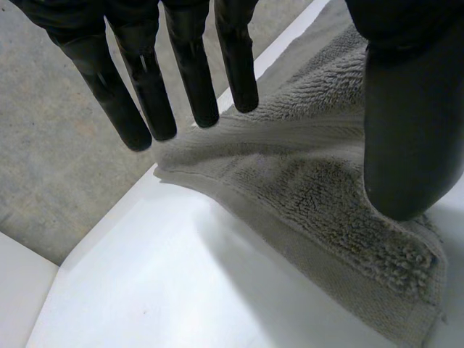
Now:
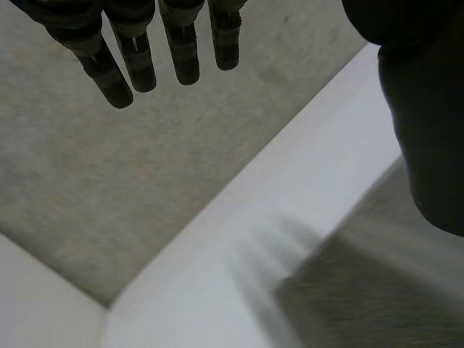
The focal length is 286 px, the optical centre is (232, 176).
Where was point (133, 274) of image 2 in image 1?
[83, 231]
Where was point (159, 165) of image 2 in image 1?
[104, 123]
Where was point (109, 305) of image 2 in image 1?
[60, 263]
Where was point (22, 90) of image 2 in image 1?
out of view
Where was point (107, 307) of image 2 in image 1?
[58, 264]
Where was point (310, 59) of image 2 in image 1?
[254, 18]
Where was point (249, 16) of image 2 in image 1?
out of view
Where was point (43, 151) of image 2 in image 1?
out of view
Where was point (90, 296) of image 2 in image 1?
[40, 253]
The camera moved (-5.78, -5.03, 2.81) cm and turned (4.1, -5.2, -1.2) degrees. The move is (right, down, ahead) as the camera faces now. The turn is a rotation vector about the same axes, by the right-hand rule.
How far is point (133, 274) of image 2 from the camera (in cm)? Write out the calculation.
In image 1: (83, 231)
Lens distortion: small
Without the rotation = (83, 231) rotated by (-4.1, 5.2, 1.2) degrees = (111, 247)
Shift in y = 247 - 274 = -27 px
Pixels from centre = 247 - 176 = 71 px
Depth = (focal length * move down - pixels from centre * move ahead) / shift = (286 * (-5.03) - 71 * 2.81) / (-27) = (-1438.58 - 199.51) / (-27) = -1638.09 / (-27) = 60.7 cm
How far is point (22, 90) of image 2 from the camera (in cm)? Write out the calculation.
In image 1: out of view, so can't triangulate
Depth by eye: about 50.4 cm
